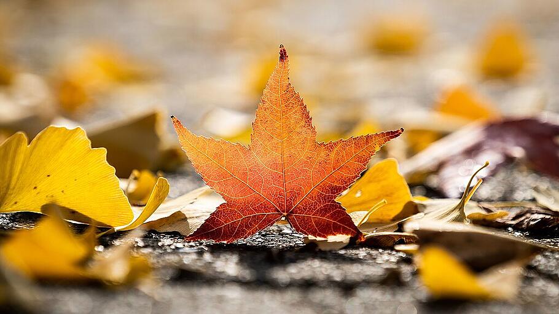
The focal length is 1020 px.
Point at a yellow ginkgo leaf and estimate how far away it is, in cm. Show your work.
Location: (379, 191)
Edge pixels: (338, 198), (410, 193)
Span in the image = √((410 - 338)² + (198 - 193)²) = 72 px
Actual span ≈ 3.2 cm
Depth = focal length × actual span / span in the image = 1020 × 3.2 / 72 = 45.3 cm
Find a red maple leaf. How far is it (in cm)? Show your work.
Location: (278, 169)
Edge pixels: (206, 182), (402, 130)
Span in the image = √((402 - 206)² + (182 - 130)²) = 203 px
Actual span ≈ 8.2 cm
Depth = focal length × actual span / span in the image = 1020 × 8.2 / 203 = 41.2 cm
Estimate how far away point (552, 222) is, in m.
0.453
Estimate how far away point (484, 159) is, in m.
0.534
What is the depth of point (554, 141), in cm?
53.6
